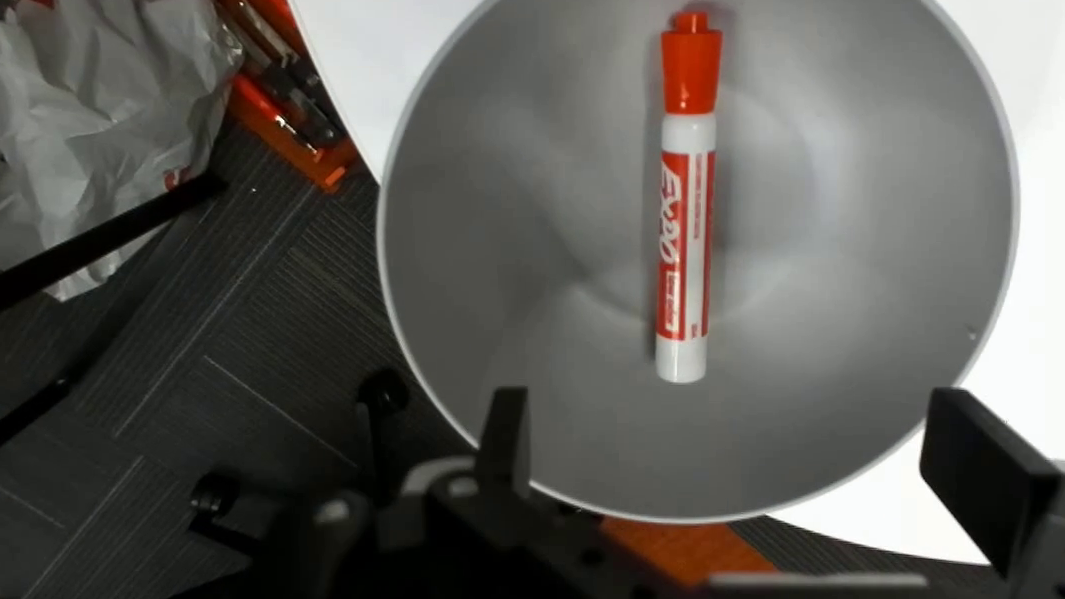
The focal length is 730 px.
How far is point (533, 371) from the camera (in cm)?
25.1
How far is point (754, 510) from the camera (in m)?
0.223
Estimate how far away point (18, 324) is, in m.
1.127
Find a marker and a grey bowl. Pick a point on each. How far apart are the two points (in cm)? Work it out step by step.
Marker: at (685, 229), depth ~ 22.8 cm
Grey bowl: at (841, 299), depth ~ 24.9 cm
Difference in the image plane ~ 6.0 cm
Depth difference = 24.9 - 22.8 = 2.1 cm
Straight-line distance = sqrt(difference in the image plane**2 + depth difference**2) = sqrt(6.0**2 + 2.1**2) = 6.4 cm
